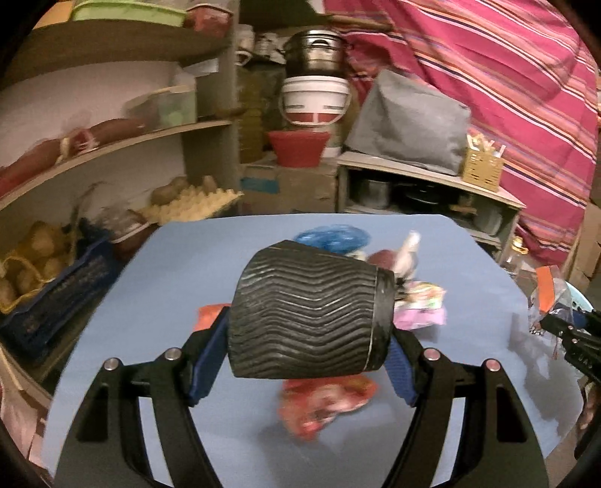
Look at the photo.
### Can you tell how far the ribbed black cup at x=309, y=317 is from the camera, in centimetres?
9.5 cm

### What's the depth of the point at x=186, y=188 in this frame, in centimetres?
83.2 cm

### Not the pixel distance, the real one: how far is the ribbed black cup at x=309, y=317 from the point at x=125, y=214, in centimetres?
62.1 cm

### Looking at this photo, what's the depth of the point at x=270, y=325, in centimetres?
9.6 cm

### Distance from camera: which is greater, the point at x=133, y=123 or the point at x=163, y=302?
The point at x=133, y=123

